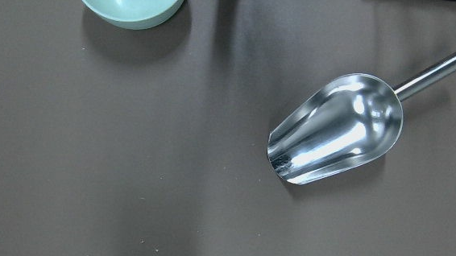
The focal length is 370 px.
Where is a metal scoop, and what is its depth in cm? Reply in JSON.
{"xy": [347, 125], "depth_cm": 40.6}
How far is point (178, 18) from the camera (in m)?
0.458
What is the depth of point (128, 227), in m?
0.427
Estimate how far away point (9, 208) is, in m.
0.433
